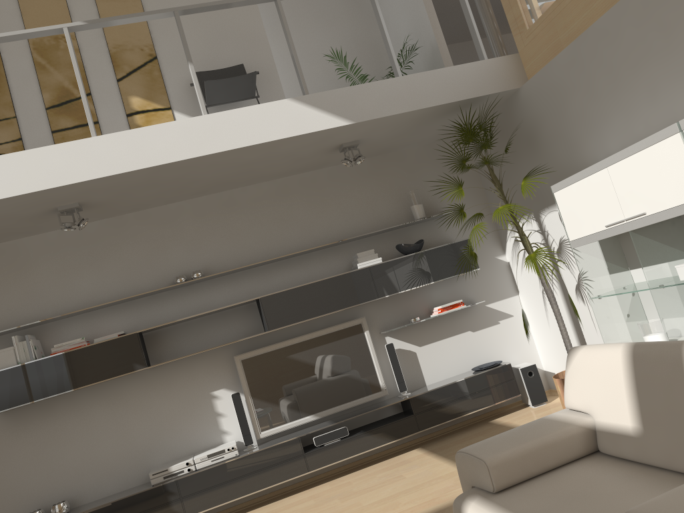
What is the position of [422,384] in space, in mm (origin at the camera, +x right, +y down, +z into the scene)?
(748, 1189, 5508)

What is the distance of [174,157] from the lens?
14.0 feet

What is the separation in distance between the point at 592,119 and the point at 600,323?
1.46m

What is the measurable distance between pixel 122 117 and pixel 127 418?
264 cm

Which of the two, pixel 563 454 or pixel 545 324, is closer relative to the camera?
pixel 563 454

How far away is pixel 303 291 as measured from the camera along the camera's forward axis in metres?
5.11

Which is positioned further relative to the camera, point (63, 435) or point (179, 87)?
point (179, 87)

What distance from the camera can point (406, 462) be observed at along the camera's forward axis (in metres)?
4.88

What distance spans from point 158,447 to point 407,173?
3.36 m

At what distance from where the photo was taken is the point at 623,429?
2299mm

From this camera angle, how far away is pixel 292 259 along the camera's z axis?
5.44 m

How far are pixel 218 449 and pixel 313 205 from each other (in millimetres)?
2309

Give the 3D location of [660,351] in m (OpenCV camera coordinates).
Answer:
(1.17, 0.35, 2.18)

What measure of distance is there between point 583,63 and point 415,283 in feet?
7.33

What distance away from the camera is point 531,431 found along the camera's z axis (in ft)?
8.43

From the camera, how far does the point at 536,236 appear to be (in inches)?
210

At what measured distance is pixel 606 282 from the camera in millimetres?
4254

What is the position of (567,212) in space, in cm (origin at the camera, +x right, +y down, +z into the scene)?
(159, -31, 418)

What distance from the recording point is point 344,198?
565 cm

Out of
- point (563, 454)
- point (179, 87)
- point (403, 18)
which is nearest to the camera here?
point (563, 454)

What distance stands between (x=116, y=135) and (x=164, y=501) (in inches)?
110

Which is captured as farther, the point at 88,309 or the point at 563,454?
the point at 88,309

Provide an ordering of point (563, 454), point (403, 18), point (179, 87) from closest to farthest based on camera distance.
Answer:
point (563, 454) → point (179, 87) → point (403, 18)
